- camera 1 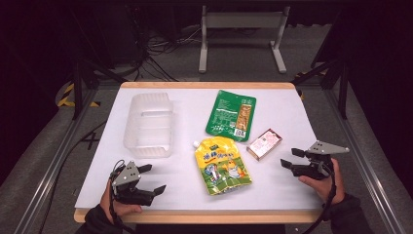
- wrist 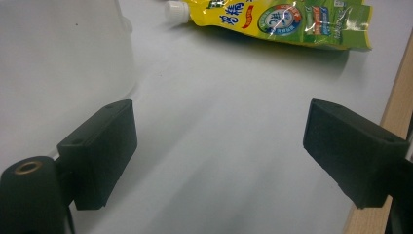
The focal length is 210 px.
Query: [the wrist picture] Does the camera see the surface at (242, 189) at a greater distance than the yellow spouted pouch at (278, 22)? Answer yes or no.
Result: no
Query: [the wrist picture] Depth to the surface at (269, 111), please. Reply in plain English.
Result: 17.5 cm.
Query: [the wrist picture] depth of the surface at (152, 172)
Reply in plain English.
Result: 13.5 cm or so.
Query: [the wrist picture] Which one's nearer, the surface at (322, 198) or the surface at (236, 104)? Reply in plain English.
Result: Going with the surface at (322, 198).
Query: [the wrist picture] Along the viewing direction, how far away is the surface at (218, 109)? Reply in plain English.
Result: Looks like 17.3 cm.
